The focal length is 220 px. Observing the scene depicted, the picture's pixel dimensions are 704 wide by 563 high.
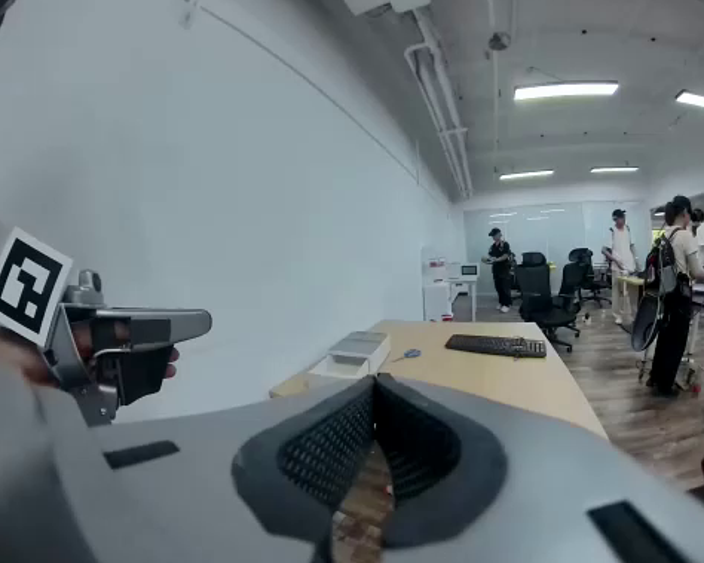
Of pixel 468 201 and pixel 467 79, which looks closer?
pixel 467 79

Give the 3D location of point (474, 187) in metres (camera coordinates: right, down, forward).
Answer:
(3.053, -2.352, 4.847)

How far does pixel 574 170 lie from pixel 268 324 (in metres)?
6.627

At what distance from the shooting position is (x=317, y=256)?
3.350 ft

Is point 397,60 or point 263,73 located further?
point 397,60

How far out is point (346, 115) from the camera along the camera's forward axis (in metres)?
1.199

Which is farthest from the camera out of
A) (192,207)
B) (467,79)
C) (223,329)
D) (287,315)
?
(467,79)

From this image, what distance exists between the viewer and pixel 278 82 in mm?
746

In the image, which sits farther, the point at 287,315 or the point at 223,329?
the point at 287,315

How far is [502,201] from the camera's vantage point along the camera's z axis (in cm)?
454.1

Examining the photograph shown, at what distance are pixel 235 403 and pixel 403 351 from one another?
0.708 m

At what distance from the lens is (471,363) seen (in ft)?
2.583

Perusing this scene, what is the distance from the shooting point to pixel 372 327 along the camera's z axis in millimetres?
1412

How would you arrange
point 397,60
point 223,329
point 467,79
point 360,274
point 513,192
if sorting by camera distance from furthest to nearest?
1. point 513,192
2. point 467,79
3. point 397,60
4. point 360,274
5. point 223,329

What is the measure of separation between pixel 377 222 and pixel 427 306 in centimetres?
136.5

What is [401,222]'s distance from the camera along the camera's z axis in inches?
77.17

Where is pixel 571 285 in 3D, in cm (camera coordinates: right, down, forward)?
(260.7, 9.9, 197.1)

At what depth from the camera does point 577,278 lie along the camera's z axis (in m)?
1.928

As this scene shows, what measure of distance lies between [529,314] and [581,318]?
1756mm

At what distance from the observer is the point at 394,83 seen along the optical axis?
6.343 ft

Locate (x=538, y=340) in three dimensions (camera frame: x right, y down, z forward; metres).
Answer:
(0.800, 0.276, 0.775)

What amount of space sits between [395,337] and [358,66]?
1996 mm

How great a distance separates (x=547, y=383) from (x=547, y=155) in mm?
5963
